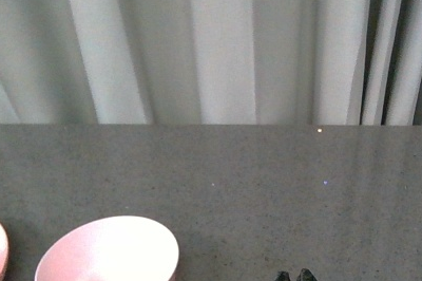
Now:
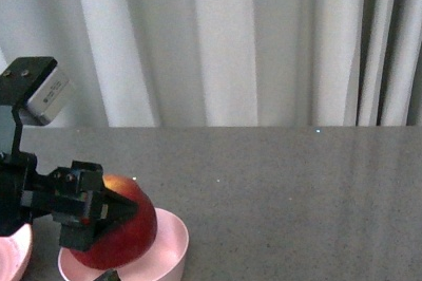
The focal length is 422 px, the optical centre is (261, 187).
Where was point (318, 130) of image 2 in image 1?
[319, 129]
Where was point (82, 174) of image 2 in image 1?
moved
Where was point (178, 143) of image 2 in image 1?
[172, 142]
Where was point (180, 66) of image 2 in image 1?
[174, 60]
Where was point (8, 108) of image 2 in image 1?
moved
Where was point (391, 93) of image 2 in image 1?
[398, 91]
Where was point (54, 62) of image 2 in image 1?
moved
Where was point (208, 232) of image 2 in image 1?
[201, 243]
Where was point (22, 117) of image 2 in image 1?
moved
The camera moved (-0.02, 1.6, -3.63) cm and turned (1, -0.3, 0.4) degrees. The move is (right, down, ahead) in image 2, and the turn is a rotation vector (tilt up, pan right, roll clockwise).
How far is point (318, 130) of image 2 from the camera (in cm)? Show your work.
In image 1: (319, 129)
Lens distortion: small
Without the rotation = (319, 129) rotated by (-1, 0.3, -0.4) degrees = (321, 136)
Shift in y = 136 − 130 = 6 px, too small to triangulate
Depth ≈ 70.9 cm
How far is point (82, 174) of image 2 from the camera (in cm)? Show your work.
In image 1: it moved, so can't triangulate
Depth ≈ 29.9 cm
